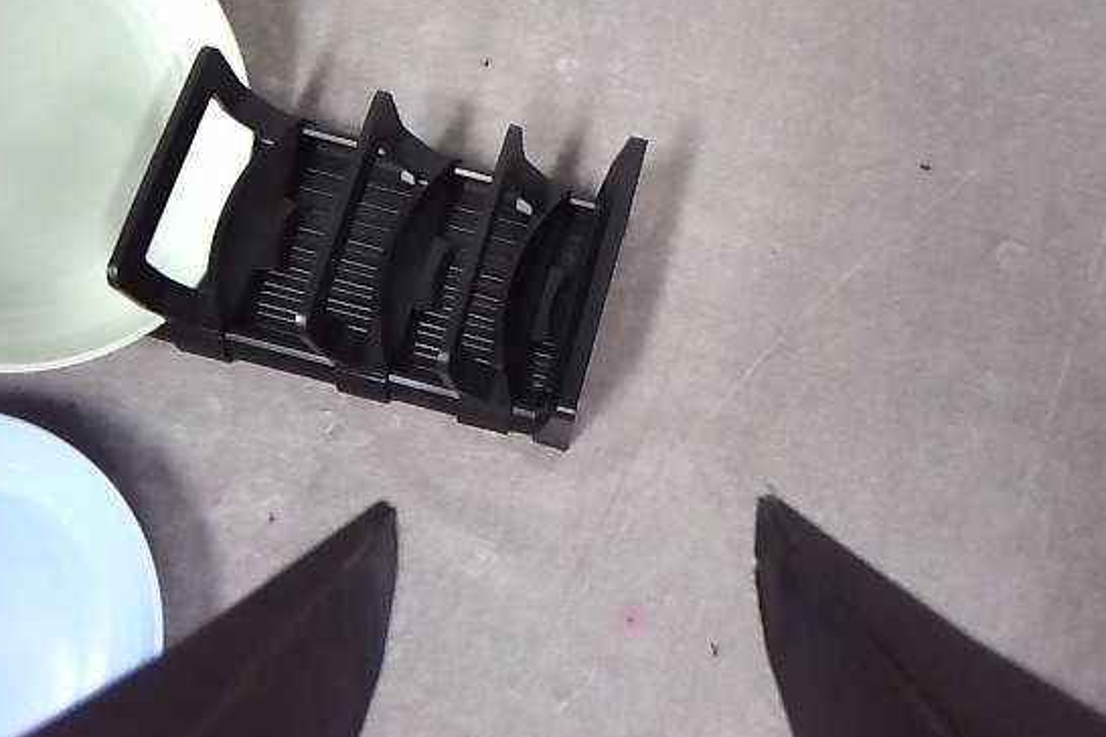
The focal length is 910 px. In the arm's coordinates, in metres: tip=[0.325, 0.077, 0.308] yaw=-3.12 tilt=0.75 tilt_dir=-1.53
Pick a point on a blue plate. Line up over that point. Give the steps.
Blue plate: pixel (35, 582)
Spot straight below the gripper: (579, 627)
Gap right in the picture ≈ -0.220 m
Gap up in the picture ≈ 0.015 m
Picture right, in the arm's axes = (cos(yaw), sin(yaw)) = (cos(-3.12), sin(-3.12)) = (-1.000, -0.022)
Picture up, in the arm's axes = (-sin(yaw), cos(yaw)) = (0.022, -1.000)
Move = gap right × picture right + gap up × picture up = -0.220 × (-1.000, -0.022) + 0.015 × (0.022, -1.000) = (0.220, -0.010) m
Goal = tip + move = (0.325, 0.077) + (0.220, -0.010) = (0.545, 0.067) m
Length of the move = √(0.220² + (-0.010)²) = 0.220 m
Lined up before moving (within 0.02 m)? 0.220 ≥ 0.02, so no
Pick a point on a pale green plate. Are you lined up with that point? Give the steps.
Pale green plate: pixel (65, 15)
Spot straight below the gripper: (579, 627)
Gap right in the picture ≈ -0.214 m
Gap up in the picture ≈ 0.233 m
Picture right, in the arm's axes = (cos(yaw), sin(yaw)) = (cos(-3.12), sin(-3.12)) = (-1.000, -0.022)
Picture up, in the arm's axes = (-sin(yaw), cos(yaw)) = (0.022, -1.000)
Move = gap right × picture right + gap up × picture up = -0.214 × (-1.000, -0.022) + 0.233 × (0.022, -1.000) = (0.219, -0.228) m
Goal = tip + move = (0.325, 0.077) + (0.219, -0.228) = (0.544, -0.151) m
Length of the move = √(0.219² + (-0.228)²) = 0.316 m
Lined up (within 0.02 m)? 0.316 ≥ 0.02, so no
